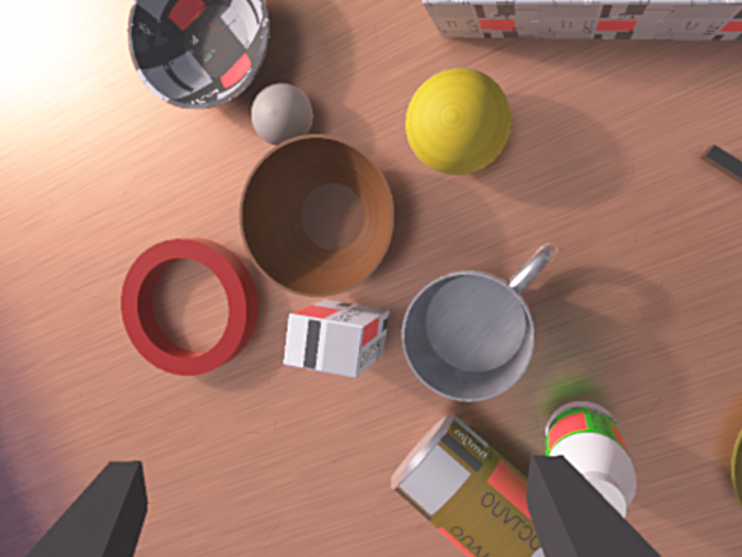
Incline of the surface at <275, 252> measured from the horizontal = 59 degrees
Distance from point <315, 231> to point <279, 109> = 92 millimetres
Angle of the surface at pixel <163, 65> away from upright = 40 degrees
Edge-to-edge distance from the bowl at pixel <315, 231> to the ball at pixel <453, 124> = 24 millimetres
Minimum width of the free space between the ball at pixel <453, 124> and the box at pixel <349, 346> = 103 millimetres
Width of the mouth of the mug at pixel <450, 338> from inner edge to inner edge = 78 millimetres
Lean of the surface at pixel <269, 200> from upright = 34 degrees
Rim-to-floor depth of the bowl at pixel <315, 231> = 46 millimetres
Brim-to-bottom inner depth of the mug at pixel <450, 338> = 60 millimetres
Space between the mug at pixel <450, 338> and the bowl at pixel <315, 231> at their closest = 33 millimetres
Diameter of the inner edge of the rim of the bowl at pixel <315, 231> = 104 millimetres
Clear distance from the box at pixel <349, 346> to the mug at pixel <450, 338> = 22 millimetres
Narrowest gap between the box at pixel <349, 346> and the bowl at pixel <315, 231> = 8 millimetres
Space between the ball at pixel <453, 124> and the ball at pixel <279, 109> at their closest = 70 millimetres
